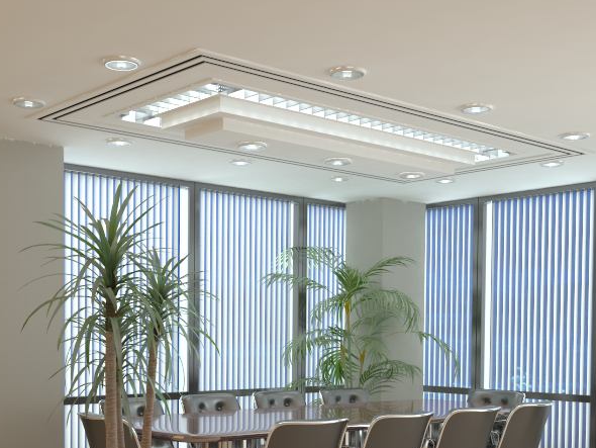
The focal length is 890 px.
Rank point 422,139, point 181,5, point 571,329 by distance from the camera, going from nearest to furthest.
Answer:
point 181,5
point 422,139
point 571,329

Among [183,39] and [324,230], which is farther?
[324,230]

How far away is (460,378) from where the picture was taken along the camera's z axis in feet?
35.9

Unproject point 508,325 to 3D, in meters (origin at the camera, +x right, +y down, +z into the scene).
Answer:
(2.46, 1.19, 10.54)

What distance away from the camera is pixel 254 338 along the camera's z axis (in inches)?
405

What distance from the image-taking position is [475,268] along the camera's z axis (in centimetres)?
1078

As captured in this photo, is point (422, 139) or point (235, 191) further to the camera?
point (235, 191)

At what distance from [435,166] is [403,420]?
2.76 metres

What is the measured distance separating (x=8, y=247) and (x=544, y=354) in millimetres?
6024

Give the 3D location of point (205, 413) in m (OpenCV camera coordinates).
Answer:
(-0.76, 1.55, 7.18)

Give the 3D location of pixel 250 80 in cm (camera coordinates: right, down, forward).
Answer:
(-32, -91, 596)

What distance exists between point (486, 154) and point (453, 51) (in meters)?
3.21

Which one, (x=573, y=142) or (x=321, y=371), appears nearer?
(x=573, y=142)

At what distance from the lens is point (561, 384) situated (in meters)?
9.91

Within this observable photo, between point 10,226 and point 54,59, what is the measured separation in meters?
2.45

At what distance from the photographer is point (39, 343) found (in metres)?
7.56

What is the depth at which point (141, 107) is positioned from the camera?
6.69 m

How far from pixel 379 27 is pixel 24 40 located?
6.47ft

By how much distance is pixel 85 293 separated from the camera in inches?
347

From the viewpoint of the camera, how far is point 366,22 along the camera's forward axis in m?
4.94

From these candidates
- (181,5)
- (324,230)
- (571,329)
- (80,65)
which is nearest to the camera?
(181,5)

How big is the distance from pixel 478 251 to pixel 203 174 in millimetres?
3531

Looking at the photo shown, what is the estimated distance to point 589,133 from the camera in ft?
24.9
